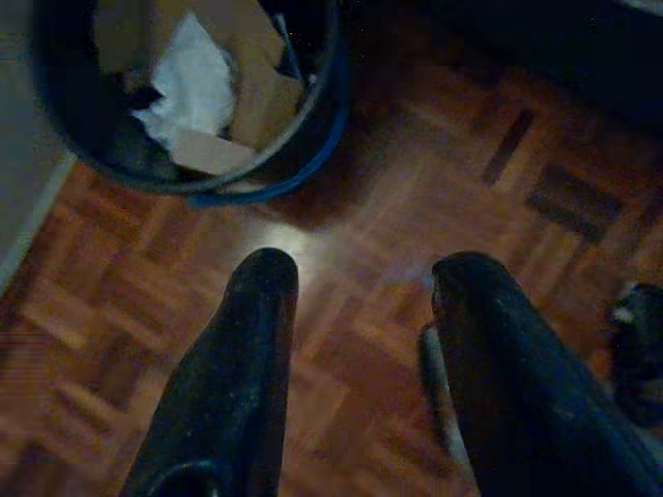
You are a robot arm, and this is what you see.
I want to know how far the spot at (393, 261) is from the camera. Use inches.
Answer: 24.8 in
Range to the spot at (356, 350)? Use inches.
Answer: 24.9 in
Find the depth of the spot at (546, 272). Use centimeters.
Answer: 60.8 cm
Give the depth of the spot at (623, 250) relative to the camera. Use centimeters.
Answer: 60.1 cm
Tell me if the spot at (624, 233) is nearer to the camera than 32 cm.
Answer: no
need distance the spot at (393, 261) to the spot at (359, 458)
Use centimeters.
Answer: 30.3 cm
